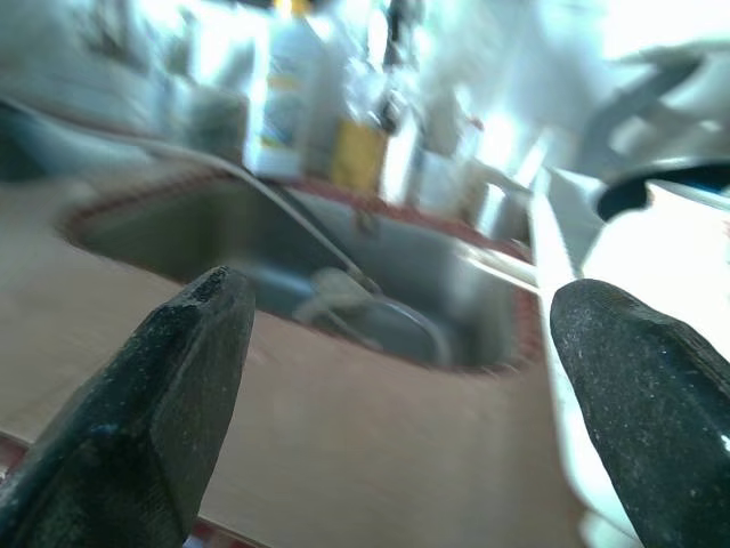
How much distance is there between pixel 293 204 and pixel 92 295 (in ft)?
1.20

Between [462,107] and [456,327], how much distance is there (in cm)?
26.9

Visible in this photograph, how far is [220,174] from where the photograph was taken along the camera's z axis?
2.042 feet

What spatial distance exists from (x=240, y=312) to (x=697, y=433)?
0.250 ft

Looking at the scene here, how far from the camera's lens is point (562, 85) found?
1.914 feet

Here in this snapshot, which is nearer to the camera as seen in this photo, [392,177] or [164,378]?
[164,378]

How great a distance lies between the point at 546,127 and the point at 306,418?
0.48m

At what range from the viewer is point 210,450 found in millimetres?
77

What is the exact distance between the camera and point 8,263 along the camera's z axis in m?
0.32

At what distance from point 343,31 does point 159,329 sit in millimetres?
655

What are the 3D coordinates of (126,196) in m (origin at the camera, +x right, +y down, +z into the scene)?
(-0.251, -0.074, 0.480)

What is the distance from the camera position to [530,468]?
236mm

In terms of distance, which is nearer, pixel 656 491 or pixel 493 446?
pixel 656 491

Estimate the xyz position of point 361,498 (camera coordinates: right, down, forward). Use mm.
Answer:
(-2, 102, 201)

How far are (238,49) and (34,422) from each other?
2.034 feet

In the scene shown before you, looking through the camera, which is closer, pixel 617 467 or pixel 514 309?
pixel 617 467

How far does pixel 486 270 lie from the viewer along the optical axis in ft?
1.52

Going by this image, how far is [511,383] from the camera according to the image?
0.30 m

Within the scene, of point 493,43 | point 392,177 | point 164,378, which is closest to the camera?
point 164,378

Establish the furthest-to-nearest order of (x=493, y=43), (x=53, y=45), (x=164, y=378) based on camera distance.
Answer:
(x=53, y=45) > (x=493, y=43) > (x=164, y=378)

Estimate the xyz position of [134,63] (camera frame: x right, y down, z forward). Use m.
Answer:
(-0.374, -0.329, 0.739)

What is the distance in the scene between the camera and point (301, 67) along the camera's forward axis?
584mm

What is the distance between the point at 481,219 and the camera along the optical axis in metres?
0.60
